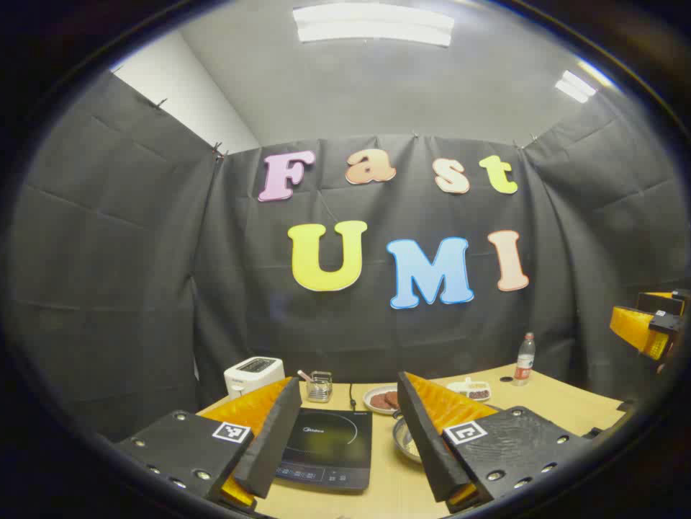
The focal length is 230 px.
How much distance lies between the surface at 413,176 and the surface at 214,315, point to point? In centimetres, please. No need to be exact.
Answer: Just about 125 cm.
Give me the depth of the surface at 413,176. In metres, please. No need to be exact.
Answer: About 1.07 m from the camera.
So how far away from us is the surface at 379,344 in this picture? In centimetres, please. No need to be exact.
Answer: About 91 cm from the camera.
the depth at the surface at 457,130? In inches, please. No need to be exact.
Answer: Depth: 81 in.
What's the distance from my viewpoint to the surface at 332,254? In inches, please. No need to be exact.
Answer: I'd say 40 in.
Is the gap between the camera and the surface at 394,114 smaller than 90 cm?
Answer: no
